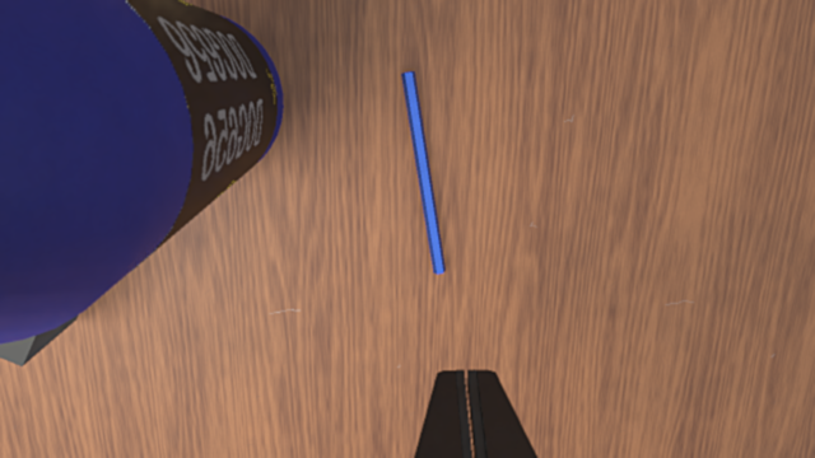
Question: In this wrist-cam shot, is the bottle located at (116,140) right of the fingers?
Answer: no

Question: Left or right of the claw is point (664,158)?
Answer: I'm going with right.

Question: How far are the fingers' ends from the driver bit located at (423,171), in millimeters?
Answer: Close to 94 mm.

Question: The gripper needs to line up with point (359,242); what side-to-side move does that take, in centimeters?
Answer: 3.5 cm to the left or so.

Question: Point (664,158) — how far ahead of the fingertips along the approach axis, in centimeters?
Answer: 10.6 cm or so.

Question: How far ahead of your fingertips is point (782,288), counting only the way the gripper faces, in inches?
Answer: 3.6 in or so.

